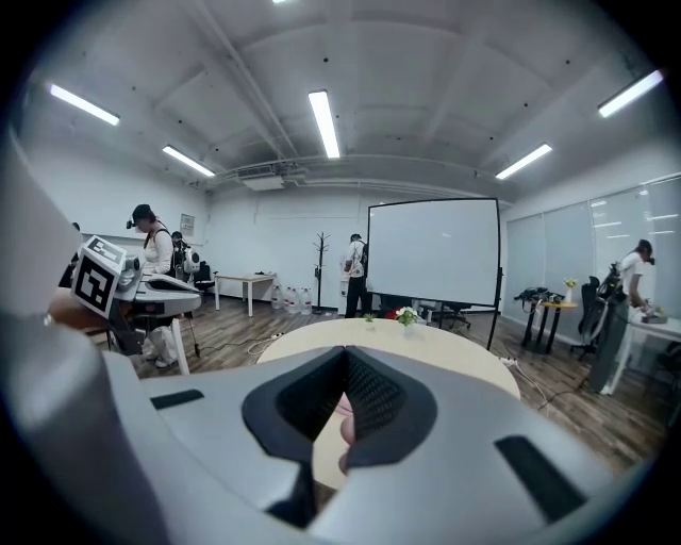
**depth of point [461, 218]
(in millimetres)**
I'd estimate 1144 millimetres.

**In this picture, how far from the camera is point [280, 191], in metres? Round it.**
The camera is 3.73 metres from point [280, 191].

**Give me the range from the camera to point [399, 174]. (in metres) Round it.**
Roughly 3.31 metres.

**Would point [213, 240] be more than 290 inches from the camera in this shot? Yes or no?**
no

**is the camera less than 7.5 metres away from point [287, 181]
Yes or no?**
yes

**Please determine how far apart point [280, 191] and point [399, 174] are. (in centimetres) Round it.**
roughly 296 centimetres

